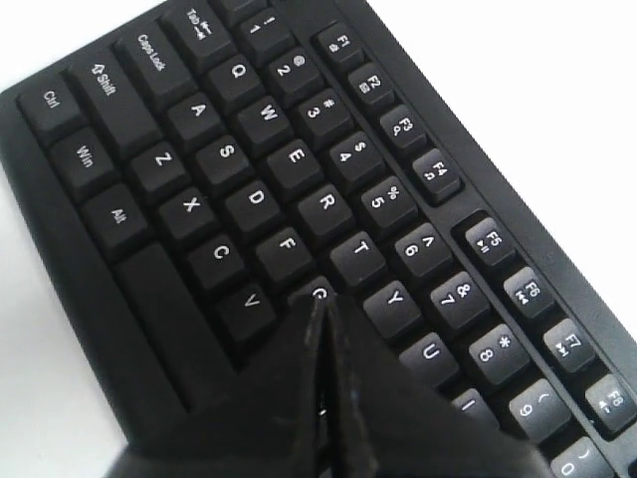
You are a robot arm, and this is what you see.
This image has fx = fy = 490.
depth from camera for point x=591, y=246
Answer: 17.8 cm
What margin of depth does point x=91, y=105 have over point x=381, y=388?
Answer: 9.5 cm
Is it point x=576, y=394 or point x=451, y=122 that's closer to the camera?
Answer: point x=576, y=394
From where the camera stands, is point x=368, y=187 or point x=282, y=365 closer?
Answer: point x=282, y=365
